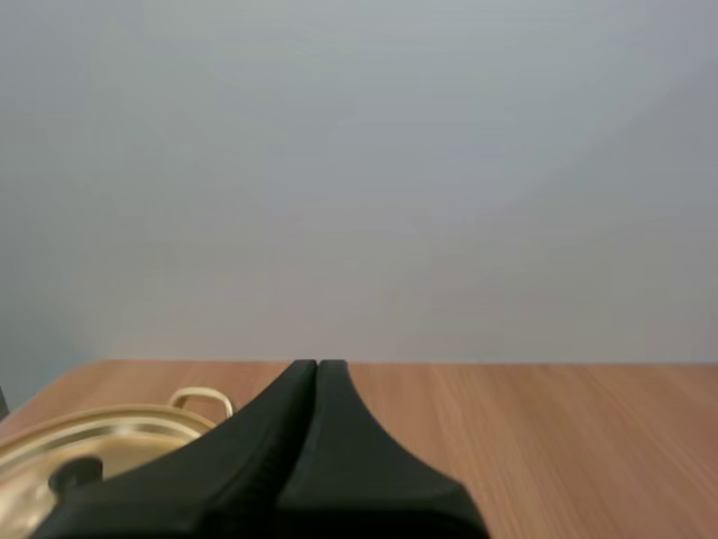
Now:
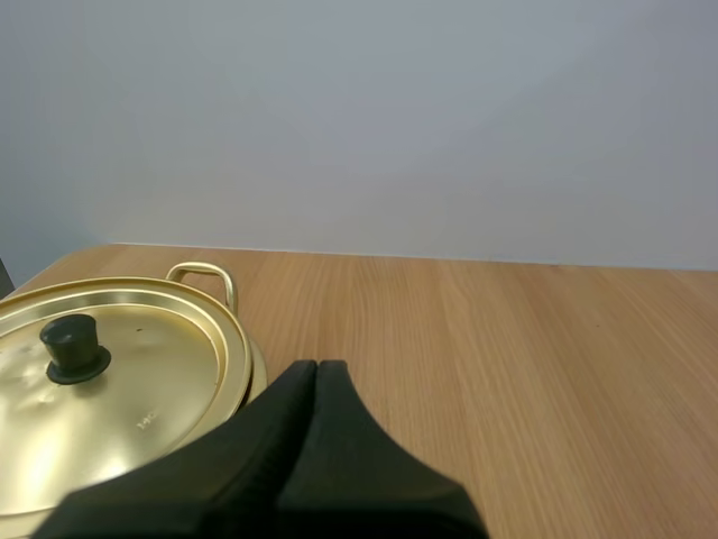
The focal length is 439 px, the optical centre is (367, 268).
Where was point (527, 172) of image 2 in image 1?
[507, 278]
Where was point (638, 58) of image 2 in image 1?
[594, 178]
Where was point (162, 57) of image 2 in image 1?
[168, 190]
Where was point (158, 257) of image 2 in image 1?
[155, 372]
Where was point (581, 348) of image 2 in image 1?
[576, 453]
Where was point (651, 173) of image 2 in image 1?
[621, 274]
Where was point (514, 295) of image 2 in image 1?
[506, 398]
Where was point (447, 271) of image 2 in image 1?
[439, 375]
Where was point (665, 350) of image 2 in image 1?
[659, 452]
